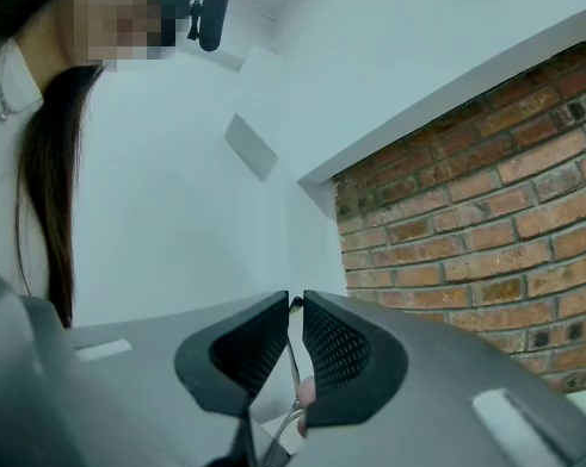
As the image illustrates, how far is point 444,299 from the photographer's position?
1.139ft

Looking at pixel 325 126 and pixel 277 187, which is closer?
pixel 325 126

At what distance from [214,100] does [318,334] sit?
2.953 ft

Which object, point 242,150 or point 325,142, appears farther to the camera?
point 242,150

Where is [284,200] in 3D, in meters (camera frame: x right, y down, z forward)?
(-0.027, -0.104, 0.563)

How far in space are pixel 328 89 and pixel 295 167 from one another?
287 millimetres

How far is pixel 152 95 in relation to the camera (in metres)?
0.484

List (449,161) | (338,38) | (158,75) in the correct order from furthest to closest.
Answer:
1. (158,75)
2. (338,38)
3. (449,161)

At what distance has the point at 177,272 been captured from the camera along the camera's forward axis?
47.9cm

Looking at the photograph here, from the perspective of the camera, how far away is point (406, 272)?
0.435 meters

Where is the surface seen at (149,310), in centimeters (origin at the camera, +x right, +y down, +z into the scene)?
(-39.5, 22.8, 42.1)

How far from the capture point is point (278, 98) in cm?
63.1

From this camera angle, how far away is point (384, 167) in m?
0.494

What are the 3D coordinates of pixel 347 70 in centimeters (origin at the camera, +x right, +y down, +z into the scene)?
(16.7, -48.8, 39.5)

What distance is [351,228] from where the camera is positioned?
598 mm

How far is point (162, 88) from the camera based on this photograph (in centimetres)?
50.8

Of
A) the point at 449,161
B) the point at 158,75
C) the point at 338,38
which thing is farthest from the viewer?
the point at 158,75

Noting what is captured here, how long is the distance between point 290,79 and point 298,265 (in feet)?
2.613

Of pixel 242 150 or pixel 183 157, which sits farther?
pixel 242 150

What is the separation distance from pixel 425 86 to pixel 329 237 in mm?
521

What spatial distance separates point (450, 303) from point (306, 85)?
33.14 inches

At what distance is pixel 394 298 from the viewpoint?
457 mm

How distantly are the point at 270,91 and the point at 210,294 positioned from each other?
0.823m
